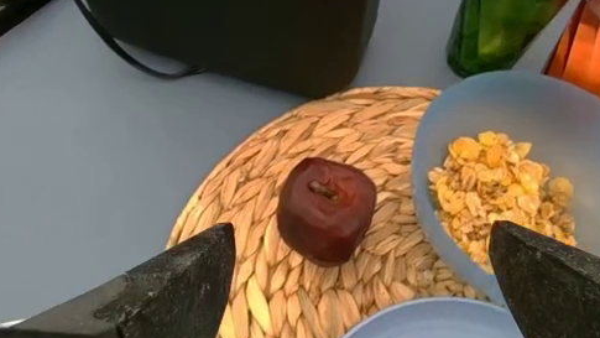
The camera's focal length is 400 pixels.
What is the direct line distance between the spot at pixel (121, 19) and the dark-red fruit seen at (325, 209)?
A. 25 cm
B. 12 cm
C. 53 cm
A. 25 cm
Tell me how far into the scene the dark-red fruit seen at (325, 209) sits, measured from the camera.
A. 6 cm
B. 3 cm
C. 11 cm
D. 22 cm
D. 22 cm
Tell me how far into the scene the spot at pixel (119, 273) sits, measured from the camera.
A. 28 cm
B. 56 cm
A. 28 cm
whether the spot at pixel (398, 208) is farther from the viewer than the spot at pixel (1, 86)
A. Yes
B. No
B. No
